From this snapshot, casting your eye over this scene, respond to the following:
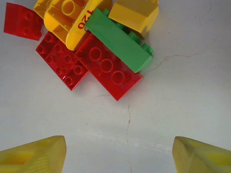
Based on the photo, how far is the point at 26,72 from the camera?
0.207 m

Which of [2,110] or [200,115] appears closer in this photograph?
[200,115]

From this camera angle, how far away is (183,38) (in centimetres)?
14.5

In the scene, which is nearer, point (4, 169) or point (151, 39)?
point (4, 169)

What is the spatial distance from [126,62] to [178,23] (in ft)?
0.211

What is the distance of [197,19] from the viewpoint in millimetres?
140

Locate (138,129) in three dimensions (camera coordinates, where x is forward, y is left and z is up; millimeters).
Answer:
(167, -25, -47)

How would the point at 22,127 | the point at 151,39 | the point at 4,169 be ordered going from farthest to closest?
1. the point at 22,127
2. the point at 151,39
3. the point at 4,169

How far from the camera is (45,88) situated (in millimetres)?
200

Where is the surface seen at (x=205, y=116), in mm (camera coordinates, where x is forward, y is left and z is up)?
(146, -86, -28)

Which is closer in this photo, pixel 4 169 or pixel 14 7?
pixel 4 169

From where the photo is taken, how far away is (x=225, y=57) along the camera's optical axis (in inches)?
5.36

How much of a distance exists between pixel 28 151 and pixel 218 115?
153 mm

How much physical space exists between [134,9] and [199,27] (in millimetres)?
63

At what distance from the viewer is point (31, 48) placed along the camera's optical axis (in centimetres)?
20.0

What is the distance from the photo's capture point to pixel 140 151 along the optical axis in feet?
0.555

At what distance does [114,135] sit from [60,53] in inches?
4.23

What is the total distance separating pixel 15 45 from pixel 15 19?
5.5 centimetres

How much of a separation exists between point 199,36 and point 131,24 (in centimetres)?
6.5

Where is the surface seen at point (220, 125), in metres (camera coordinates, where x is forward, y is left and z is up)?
(0.142, -0.098, -0.036)

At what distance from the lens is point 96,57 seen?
152mm

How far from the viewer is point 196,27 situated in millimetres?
141

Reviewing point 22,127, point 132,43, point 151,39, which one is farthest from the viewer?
point 22,127
